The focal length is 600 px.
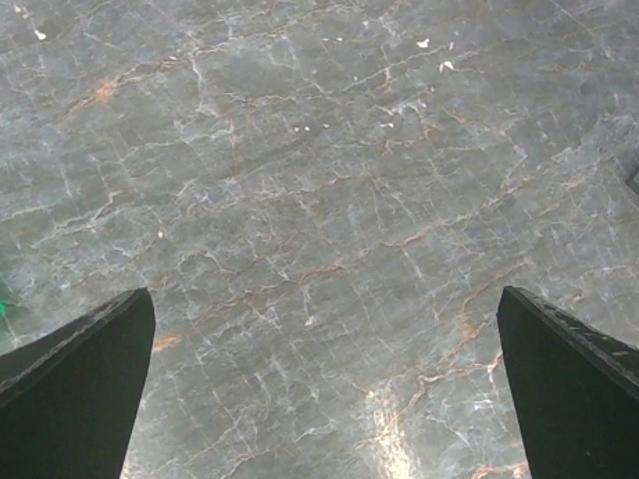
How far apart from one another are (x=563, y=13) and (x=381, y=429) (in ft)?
1.186

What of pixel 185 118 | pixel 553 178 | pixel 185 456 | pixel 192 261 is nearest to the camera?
pixel 185 456

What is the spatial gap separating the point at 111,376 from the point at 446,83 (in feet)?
1.239

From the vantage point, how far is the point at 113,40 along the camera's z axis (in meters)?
0.403

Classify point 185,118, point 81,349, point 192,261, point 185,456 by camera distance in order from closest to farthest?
point 81,349 < point 185,456 < point 192,261 < point 185,118

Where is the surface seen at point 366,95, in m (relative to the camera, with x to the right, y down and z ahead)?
(0.033, -0.103, 0.428)

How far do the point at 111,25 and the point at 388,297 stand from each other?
0.854 feet

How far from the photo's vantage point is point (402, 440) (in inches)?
14.49

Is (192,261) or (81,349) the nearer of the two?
(81,349)

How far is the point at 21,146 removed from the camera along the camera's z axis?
14.68 inches

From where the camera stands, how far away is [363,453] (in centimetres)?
36.2

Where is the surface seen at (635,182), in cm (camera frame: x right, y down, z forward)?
(23.7, -4.3, 44.4)

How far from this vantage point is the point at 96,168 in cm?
37.8

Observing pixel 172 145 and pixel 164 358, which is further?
pixel 172 145

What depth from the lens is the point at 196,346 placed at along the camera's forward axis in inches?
14.20

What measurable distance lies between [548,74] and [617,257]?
151mm

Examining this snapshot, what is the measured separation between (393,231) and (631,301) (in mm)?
181

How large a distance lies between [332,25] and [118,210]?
20.3 centimetres

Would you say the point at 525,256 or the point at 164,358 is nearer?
the point at 164,358

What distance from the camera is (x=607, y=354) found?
100 mm

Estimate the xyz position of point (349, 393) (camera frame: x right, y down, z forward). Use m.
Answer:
(0.018, 0.094, 0.370)

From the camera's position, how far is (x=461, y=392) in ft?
1.257

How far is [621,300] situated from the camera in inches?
16.63
